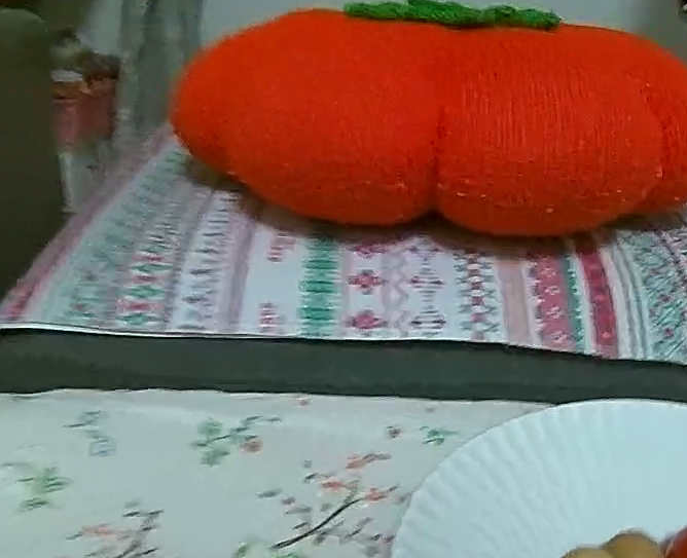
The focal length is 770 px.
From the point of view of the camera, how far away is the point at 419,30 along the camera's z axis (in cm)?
43.7

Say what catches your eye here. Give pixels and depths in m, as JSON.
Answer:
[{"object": "floral-cloth tabletop", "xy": [28, 522], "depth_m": 0.291}, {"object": "big orange knitted pumpkin cushion", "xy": [455, 116], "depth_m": 0.382}, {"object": "white fluted paper plate", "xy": [614, 445], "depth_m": 0.305}, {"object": "striped patterned bedcover", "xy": [408, 286], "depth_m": 0.404}]

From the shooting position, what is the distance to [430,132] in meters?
0.38

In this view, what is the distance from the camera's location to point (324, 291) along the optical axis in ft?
1.31

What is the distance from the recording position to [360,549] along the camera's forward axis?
11.43 inches

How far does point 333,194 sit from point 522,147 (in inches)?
4.00

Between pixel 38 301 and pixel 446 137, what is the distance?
8.94 inches

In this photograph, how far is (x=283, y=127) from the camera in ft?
1.33

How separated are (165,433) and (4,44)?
31.9 centimetres

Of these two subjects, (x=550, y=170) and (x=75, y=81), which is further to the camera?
(x=75, y=81)

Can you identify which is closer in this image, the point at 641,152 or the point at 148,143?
the point at 641,152

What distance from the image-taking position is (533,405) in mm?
367

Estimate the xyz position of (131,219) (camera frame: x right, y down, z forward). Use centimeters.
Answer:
(-13.3, -4.0, 47.0)

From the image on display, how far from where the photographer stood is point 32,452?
12.50 inches

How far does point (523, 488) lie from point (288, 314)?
0.15 m

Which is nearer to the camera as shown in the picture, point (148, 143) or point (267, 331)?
point (267, 331)

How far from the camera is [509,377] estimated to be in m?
0.38

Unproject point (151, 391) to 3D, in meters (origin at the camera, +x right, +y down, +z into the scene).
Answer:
(-0.094, 0.051, 0.363)
